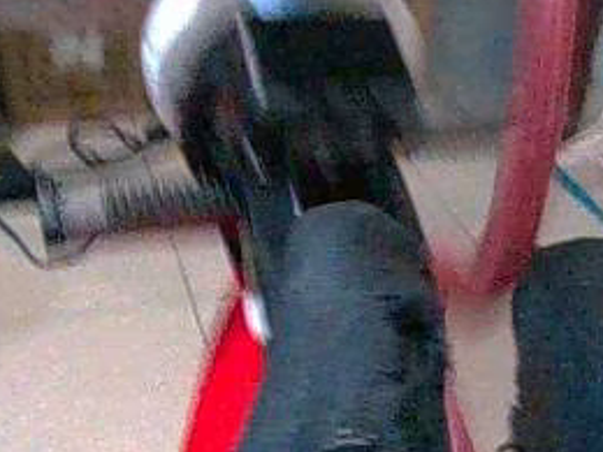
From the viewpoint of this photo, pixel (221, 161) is 20.0 cm away.
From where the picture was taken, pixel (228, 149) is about 19.5 cm away.
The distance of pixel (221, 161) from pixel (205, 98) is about 1.5 cm.
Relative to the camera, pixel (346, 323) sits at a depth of 7.6 cm.
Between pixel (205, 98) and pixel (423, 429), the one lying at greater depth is pixel (205, 98).
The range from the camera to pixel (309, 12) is 18.9 cm.
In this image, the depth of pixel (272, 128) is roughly 17.5 cm.
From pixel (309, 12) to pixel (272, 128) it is 3.0 cm.
